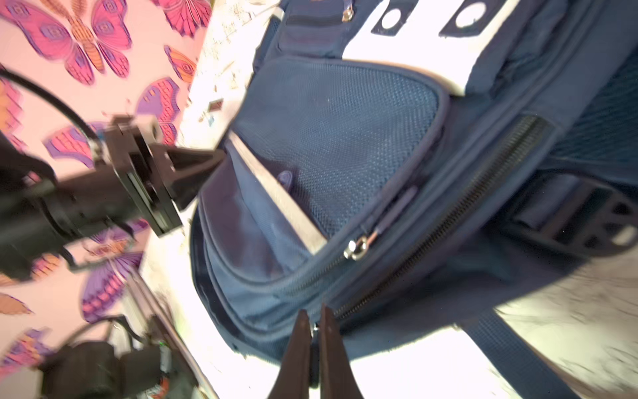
If I'm looking through this camera, how far away is the point at (477, 386), in inches? No need to be exact. It's about 6 inches away.
I'd like the distance from the camera to the point at (213, 378). (Unit: inches) No need to be exact. About 12 inches from the camera.
Under 40 inches from the camera, the point at (156, 274)? (Y/N) Y
Distance of the point at (304, 105) from camera < 8.8 inches? (Y/N) Y
